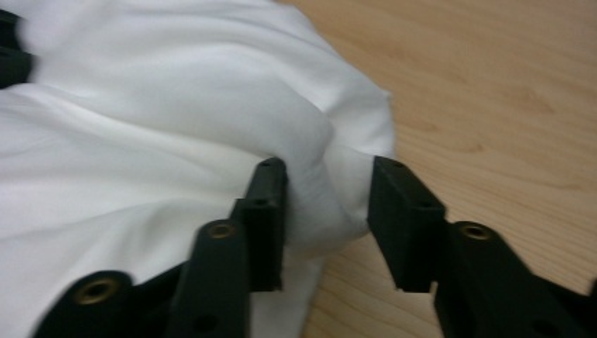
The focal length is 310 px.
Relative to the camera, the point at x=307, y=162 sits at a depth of 11.5 centimeters.
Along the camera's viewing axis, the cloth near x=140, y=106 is 14.4 centimeters out.
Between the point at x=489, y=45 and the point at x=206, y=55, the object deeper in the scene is the point at x=489, y=45.
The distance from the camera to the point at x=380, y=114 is 14.2 centimeters.
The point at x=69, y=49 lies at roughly 16.1 centimeters from the camera.
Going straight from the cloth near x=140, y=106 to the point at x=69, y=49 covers 6.0 centimeters.
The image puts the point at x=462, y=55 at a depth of 27.0 centimeters.
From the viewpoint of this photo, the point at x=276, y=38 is 14.9 centimeters away.
